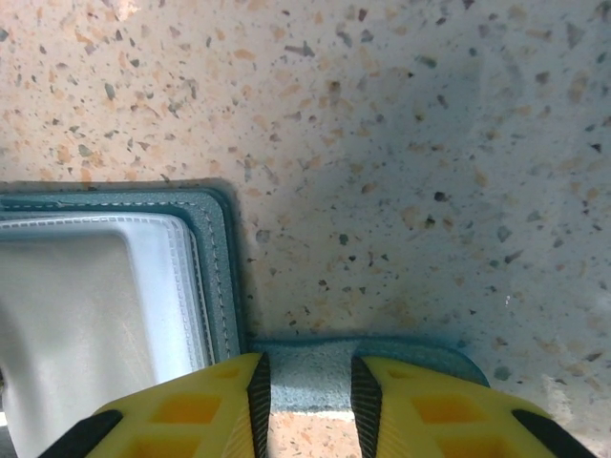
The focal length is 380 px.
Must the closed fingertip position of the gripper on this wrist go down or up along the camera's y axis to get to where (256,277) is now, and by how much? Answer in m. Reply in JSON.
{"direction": "up", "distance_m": 0.024}

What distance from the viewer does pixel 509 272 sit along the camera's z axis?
7.5 centimetres

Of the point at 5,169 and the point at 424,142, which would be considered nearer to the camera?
the point at 424,142

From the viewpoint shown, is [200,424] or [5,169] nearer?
[200,424]

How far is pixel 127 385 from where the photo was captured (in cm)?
10.5

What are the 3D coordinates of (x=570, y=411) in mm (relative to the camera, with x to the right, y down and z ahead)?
(59, 40, 83)

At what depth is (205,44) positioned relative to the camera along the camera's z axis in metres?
0.07

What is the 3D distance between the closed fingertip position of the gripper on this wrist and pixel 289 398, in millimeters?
12

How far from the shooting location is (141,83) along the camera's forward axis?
76 millimetres

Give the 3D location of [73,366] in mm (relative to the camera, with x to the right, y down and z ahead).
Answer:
(-67, 38, 106)

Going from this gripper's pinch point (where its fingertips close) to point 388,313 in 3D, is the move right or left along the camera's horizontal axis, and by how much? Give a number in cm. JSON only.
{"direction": "right", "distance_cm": 1.7}

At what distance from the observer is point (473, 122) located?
6.6 centimetres

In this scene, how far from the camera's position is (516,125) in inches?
2.57

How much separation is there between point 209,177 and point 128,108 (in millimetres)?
22

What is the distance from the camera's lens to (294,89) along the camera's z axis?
71 mm

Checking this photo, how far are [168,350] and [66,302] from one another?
3.0cm

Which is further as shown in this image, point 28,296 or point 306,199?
point 28,296

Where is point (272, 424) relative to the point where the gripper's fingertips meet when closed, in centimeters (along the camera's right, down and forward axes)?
(-1.1, 1.9, 1.1)

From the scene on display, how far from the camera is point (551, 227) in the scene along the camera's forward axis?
0.07 metres

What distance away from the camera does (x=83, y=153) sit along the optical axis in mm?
85

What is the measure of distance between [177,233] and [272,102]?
0.04m

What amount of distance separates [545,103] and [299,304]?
63 mm

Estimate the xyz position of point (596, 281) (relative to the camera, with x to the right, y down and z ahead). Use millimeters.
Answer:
(56, 9, 72)

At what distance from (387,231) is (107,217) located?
0.211 feet

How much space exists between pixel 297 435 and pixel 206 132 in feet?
0.28
